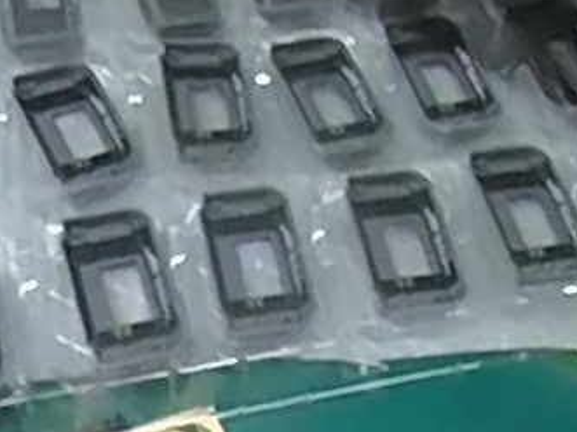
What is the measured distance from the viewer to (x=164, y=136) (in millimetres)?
535

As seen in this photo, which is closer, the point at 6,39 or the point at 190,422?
the point at 190,422

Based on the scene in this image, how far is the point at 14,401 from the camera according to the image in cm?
44.1

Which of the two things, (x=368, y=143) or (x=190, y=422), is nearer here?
(x=190, y=422)

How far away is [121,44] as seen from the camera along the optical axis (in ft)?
1.871

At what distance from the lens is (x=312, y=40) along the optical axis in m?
0.579

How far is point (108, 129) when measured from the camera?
53.7 cm

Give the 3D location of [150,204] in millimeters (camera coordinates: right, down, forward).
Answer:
(-57, -5, 505)

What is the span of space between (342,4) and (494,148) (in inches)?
4.42

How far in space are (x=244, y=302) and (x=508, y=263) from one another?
0.110 metres

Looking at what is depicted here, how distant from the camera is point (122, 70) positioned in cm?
55.9

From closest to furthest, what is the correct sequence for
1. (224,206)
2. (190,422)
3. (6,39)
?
(190,422) < (224,206) < (6,39)

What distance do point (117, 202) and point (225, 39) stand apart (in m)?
0.112

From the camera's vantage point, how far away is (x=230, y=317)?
47.3 centimetres

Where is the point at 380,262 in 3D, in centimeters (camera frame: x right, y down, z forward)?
(3.8, 1.9, 49.1)

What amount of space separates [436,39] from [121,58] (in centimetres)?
15.2

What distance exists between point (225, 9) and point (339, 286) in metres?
0.174

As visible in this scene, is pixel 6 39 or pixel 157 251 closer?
pixel 157 251

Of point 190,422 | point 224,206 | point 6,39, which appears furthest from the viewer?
point 6,39

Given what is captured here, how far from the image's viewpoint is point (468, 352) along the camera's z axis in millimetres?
470

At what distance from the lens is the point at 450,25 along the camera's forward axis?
592mm

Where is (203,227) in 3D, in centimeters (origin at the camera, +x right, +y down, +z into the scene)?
(-3.5, 0.5, 50.1)

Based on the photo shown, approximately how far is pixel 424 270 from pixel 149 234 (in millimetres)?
113
